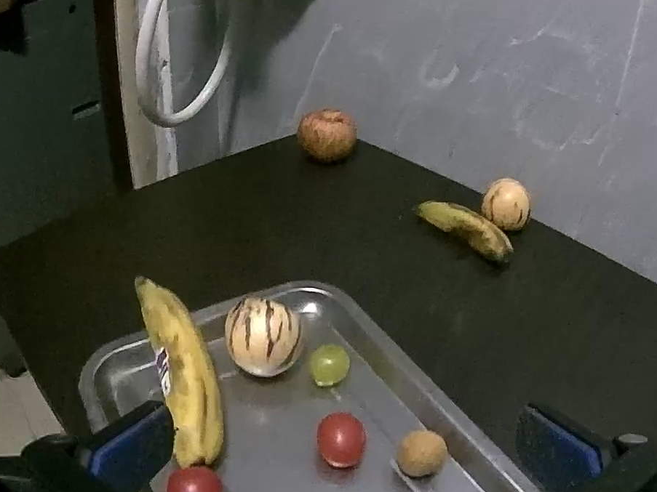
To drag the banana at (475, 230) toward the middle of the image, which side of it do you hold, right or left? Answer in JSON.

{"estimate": "left"}

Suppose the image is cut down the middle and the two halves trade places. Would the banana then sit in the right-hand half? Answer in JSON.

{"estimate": "no"}

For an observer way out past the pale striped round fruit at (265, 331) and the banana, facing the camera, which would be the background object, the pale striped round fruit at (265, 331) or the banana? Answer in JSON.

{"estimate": "the pale striped round fruit"}

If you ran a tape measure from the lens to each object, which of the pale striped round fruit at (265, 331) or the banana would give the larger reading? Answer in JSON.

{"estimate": "the banana"}

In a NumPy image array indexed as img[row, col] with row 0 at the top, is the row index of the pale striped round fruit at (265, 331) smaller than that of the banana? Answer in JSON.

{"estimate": "no"}

